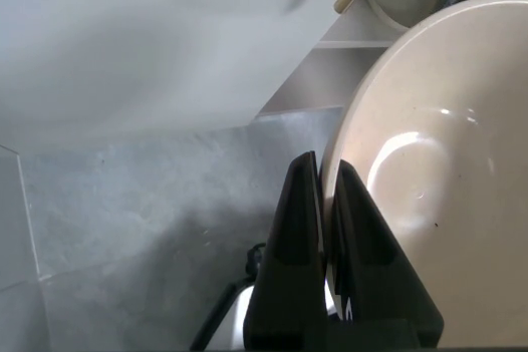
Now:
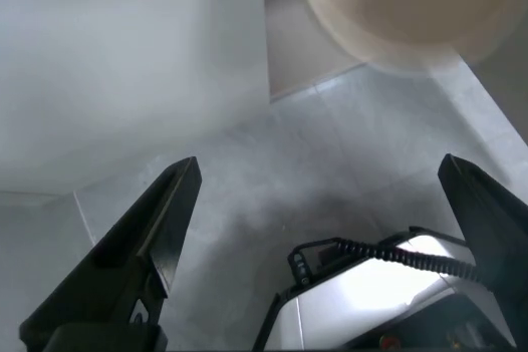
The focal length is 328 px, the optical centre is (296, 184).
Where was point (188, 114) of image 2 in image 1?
[187, 113]
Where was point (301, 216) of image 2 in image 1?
[247, 222]
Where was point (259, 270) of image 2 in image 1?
[199, 265]
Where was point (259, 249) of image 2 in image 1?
[203, 246]
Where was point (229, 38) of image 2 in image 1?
[267, 71]
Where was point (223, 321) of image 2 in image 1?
[153, 310]
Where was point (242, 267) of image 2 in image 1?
[184, 260]
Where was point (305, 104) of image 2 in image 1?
[269, 127]
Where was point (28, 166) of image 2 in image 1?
[25, 122]
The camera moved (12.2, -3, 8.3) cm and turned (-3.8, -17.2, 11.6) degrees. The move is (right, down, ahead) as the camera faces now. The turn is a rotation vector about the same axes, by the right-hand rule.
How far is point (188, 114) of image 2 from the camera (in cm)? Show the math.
In image 1: (187, 113)
Lens distortion: small
Corrected for the turn = (187, 113) rotated by (3.8, 17.2, -11.6) degrees = (274, 107)
Shift in x = 274 - 188 = 86 px
Pixels from centre = 274 - 296 = -22 px
Depth = (focal length * move right - pixels from centre * move ahead) / shift = (328 * 12.2 - (-22) * 8.3) / 86 = (4001.6 - (-182.6)) / 86 = 4184.2 / 86 = 48.7 cm
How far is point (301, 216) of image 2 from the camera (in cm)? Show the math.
In image 1: (247, 222)
Lens distortion: small
Corrected for the turn = (247, 222) rotated by (3.8, 17.2, -11.6) degrees = (352, 199)
Shift in x = 352 - 301 = 51 px
Pixels from centre = 352 - 296 = 56 px
Depth = (focal length * move right - pixels from centre * move ahead) / shift = (328 * 12.2 - 56 * 8.3) / 51 = (4001.6 - 464.8) / 51 = 3536.8 / 51 = 69.3 cm
